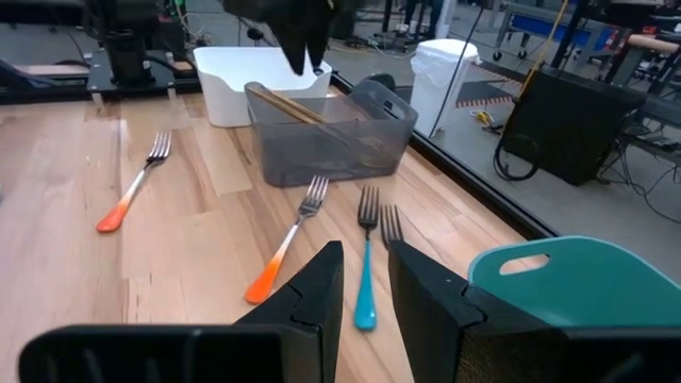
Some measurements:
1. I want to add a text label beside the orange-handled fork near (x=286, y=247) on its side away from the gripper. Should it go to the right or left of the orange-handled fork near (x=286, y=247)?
left
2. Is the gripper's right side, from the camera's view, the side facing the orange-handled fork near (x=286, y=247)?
no
